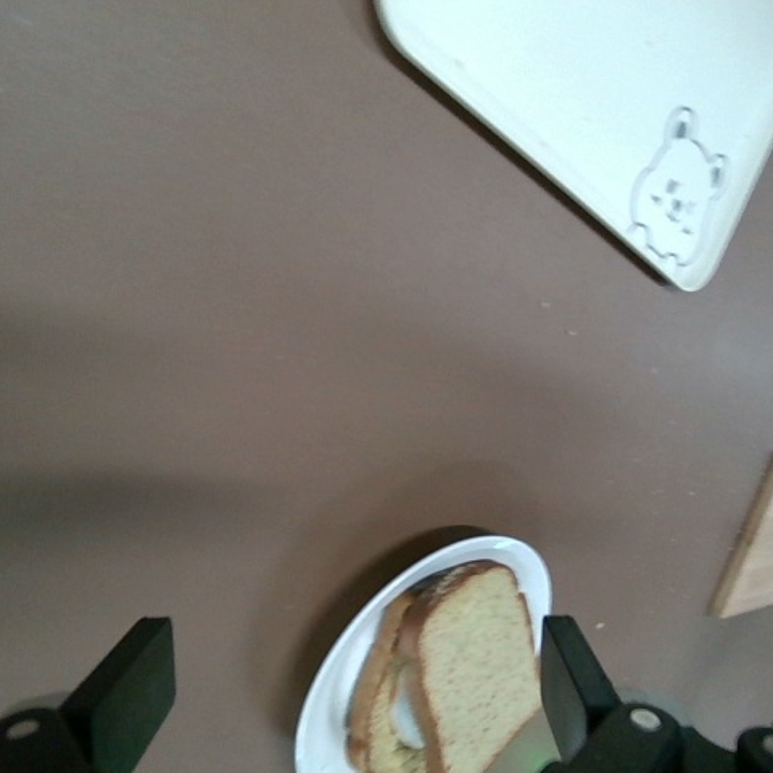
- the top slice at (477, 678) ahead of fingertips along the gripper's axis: 248 millimetres
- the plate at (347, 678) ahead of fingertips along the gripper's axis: 251 millimetres
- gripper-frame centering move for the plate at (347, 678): Left: 25 millimetres, down: 157 millimetres
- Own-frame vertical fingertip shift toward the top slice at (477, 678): Down
